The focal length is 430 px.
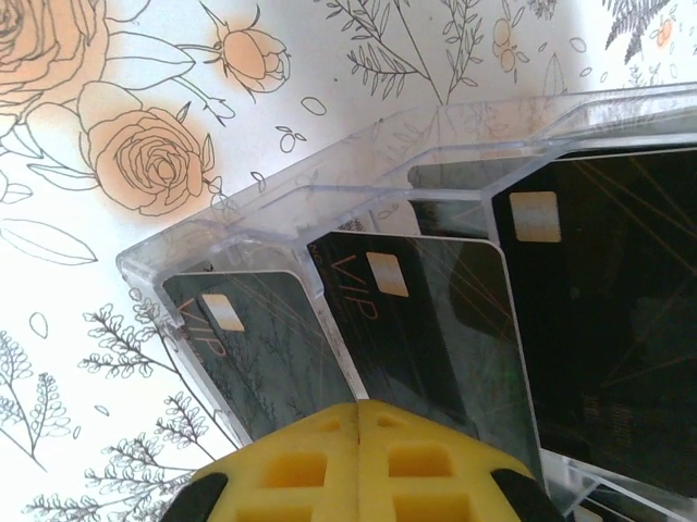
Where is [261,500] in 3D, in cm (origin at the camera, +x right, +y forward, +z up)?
(-1.2, 5.8, -3.3)

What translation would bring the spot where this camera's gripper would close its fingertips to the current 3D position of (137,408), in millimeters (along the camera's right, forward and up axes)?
(-63, 28, -7)

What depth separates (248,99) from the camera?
0.384 feet

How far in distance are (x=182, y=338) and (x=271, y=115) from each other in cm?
6.9

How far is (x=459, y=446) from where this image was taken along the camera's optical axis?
0.07 m

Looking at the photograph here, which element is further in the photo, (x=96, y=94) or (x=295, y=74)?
(x=295, y=74)

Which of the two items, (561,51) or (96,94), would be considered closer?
(96,94)

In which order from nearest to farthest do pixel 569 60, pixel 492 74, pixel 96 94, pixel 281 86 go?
pixel 96 94, pixel 281 86, pixel 492 74, pixel 569 60

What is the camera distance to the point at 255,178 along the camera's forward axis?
0.12m

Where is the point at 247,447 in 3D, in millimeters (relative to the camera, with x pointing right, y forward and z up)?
(-17, 71, -31)

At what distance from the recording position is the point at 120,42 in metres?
0.10

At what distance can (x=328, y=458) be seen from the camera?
0.07 meters

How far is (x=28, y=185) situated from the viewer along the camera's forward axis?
9.6 cm

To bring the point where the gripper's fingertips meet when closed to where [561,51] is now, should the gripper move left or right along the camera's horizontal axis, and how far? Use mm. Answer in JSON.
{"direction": "right", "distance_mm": 88}

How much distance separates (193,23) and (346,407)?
9.9cm

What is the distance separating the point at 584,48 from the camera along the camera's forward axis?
0.615 ft

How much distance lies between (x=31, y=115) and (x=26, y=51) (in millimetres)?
13

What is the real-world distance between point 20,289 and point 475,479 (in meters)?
0.11

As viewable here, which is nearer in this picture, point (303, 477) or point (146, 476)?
point (303, 477)

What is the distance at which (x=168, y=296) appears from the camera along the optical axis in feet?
0.38

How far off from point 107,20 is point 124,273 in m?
0.06

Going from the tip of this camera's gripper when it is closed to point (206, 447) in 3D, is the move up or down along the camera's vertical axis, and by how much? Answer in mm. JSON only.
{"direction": "down", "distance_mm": 24}

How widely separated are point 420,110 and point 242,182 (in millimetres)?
68

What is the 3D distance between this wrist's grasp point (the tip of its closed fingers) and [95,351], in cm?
7.2

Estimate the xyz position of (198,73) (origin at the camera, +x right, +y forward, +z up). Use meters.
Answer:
(-0.039, 0.109, 0.048)

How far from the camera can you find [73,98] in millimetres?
97

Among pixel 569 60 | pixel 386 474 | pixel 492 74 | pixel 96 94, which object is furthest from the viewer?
pixel 569 60
